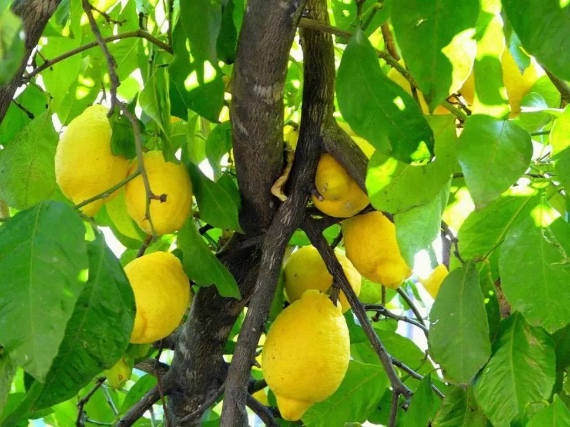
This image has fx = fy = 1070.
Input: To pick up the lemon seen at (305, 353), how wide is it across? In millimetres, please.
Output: Roughly 70 mm.
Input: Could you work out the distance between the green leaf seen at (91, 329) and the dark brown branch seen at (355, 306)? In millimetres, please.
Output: Roughly 256 mm.
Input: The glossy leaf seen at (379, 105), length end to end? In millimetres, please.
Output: Roughly 89 mm.
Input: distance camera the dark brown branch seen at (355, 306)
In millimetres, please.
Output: Roughly 888 mm.
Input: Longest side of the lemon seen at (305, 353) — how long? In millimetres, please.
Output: Roughly 107 mm.
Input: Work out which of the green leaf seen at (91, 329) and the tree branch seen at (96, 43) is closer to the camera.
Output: The green leaf.
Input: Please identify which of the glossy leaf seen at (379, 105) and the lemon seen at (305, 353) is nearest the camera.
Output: The glossy leaf.
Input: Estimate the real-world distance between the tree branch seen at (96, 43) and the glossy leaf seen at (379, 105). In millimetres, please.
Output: Roughly 251 mm.
